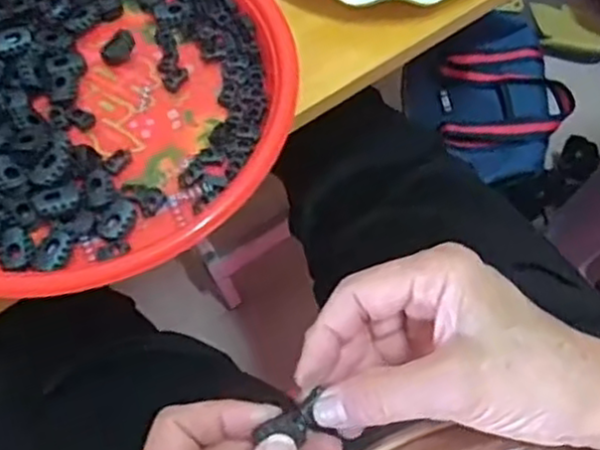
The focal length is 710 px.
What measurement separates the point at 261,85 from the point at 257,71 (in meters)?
0.010

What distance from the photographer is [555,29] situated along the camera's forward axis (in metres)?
1.046

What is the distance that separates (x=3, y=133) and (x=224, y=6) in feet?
0.473

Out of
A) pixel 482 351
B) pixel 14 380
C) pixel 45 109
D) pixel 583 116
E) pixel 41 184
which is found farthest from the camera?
pixel 583 116

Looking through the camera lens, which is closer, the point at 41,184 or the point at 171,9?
the point at 41,184

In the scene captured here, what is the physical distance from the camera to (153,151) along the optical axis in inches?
15.63

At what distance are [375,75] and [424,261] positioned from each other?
180 millimetres

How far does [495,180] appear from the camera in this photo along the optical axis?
900 mm

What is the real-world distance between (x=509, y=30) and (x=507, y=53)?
3.8 cm

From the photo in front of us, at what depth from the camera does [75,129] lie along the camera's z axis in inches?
15.86

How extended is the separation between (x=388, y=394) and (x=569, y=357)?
0.070 metres

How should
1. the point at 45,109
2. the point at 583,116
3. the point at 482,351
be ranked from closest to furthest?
the point at 482,351
the point at 45,109
the point at 583,116

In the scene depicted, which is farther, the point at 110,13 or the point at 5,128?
the point at 110,13

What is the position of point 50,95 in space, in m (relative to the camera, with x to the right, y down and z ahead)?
(-0.140, -0.074, 0.409)

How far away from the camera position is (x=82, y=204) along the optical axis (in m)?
0.373

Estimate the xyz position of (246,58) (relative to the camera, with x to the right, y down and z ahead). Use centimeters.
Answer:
(-3.1, -9.8, 41.6)

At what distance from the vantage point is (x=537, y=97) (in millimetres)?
957

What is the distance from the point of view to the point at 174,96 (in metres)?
0.414

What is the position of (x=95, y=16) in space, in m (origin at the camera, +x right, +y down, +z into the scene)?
(-0.124, -0.128, 0.436)

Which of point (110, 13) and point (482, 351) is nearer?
point (482, 351)

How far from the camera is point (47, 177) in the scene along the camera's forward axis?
372 millimetres

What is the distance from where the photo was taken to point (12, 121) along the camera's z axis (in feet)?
1.302

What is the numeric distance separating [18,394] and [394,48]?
0.330 m
